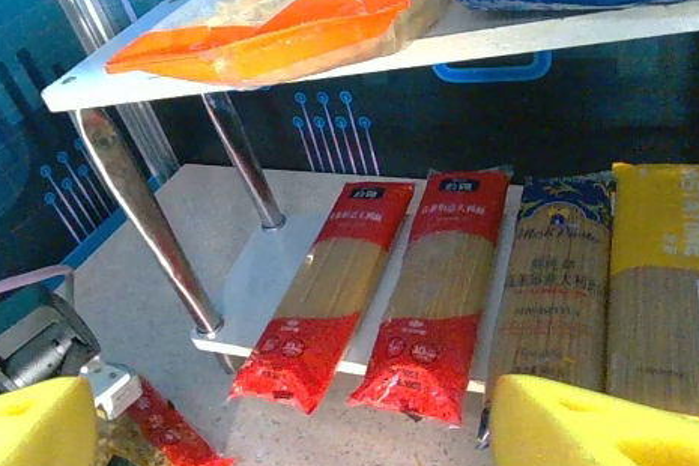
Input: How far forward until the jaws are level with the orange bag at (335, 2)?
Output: 0.200 meters.
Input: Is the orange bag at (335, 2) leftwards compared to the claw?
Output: No.
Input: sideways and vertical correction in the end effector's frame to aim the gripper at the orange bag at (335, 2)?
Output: 0.021 meters right and 0.031 meters up.
